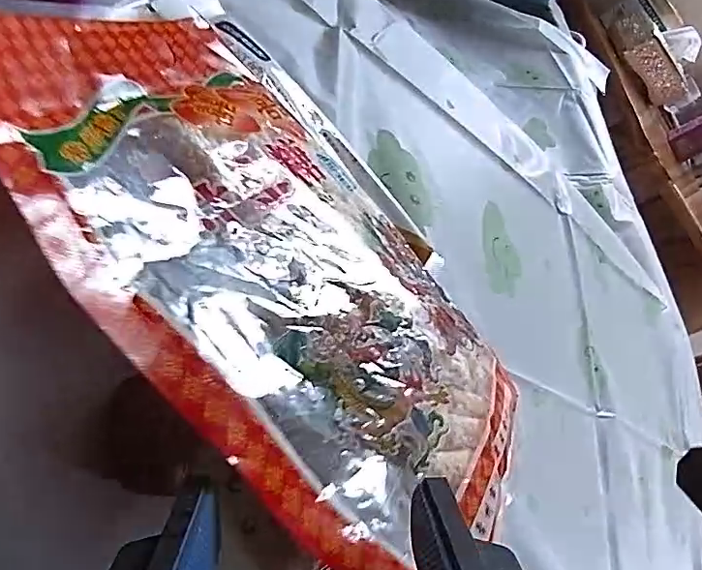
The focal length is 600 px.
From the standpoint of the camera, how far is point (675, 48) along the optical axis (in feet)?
3.429

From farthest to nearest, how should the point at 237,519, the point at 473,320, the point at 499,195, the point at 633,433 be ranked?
the point at 633,433 > the point at 499,195 > the point at 473,320 > the point at 237,519

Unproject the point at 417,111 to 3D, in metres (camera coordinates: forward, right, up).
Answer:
(0.381, 0.045, 0.115)

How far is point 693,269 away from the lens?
56.91 inches

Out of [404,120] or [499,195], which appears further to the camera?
[499,195]

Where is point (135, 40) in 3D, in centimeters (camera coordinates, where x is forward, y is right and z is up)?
(18.6, -7.3, 8.7)

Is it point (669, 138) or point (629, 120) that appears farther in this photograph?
point (669, 138)

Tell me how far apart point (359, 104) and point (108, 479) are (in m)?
0.250

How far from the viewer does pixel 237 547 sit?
0.179 metres

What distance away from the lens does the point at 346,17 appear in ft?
1.185

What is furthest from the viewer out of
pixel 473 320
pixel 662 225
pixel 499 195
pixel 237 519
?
pixel 662 225

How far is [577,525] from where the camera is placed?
1.151ft

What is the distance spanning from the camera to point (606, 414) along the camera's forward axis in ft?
1.447

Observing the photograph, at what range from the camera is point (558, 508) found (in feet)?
1.112

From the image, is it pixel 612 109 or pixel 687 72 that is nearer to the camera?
pixel 612 109

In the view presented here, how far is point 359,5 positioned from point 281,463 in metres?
0.346

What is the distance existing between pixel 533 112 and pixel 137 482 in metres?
0.727

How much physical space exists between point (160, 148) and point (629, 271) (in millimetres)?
572

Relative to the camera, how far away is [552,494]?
34.0 cm

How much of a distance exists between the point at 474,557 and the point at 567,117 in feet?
2.531

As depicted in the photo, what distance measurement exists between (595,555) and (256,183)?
34.1 centimetres

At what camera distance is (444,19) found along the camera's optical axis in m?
0.825

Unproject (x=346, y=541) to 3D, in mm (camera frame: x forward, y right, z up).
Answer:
(129, -1, -59)
